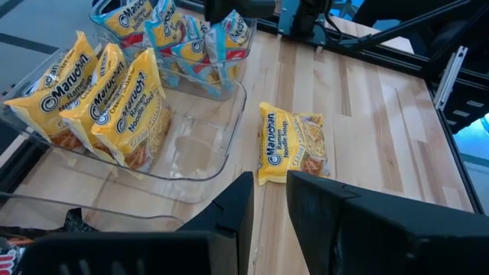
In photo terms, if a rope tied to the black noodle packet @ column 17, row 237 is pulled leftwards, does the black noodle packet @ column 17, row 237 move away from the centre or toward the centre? Away from the centre
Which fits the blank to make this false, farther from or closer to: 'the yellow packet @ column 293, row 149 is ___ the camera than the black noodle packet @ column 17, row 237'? Closer to
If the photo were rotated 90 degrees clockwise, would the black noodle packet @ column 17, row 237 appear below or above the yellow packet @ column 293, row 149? Above
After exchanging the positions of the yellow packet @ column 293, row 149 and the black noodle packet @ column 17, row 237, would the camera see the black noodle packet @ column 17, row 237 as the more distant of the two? Yes
